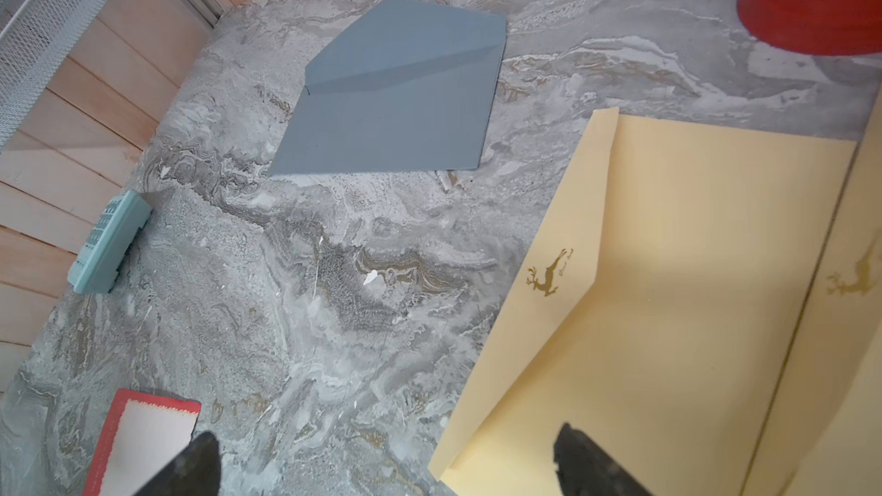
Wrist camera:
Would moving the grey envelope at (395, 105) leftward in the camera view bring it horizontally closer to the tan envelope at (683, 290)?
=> No
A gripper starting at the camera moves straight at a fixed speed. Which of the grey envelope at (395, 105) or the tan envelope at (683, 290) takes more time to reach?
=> The grey envelope
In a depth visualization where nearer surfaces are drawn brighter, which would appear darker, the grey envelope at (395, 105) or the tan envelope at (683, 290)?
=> The grey envelope
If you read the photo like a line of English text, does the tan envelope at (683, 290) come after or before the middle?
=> After
